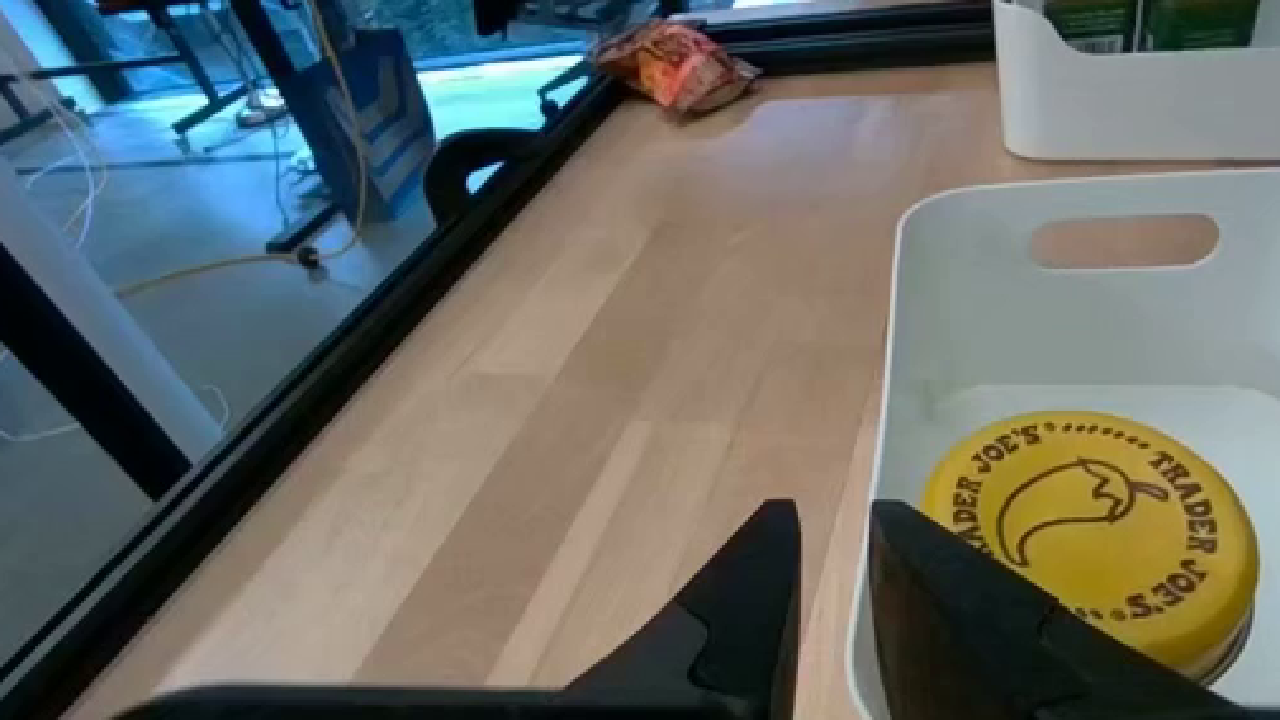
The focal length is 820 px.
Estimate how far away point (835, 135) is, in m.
0.508
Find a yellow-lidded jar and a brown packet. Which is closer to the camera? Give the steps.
Yellow-lidded jar: pixel (1073, 493), depth ≈ 12.8 cm
Brown packet: pixel (662, 57), depth ≈ 59.1 cm
Depths: 12.8 < 59.1
Closer: yellow-lidded jar
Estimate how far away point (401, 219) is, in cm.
259.8
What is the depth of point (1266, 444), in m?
0.265
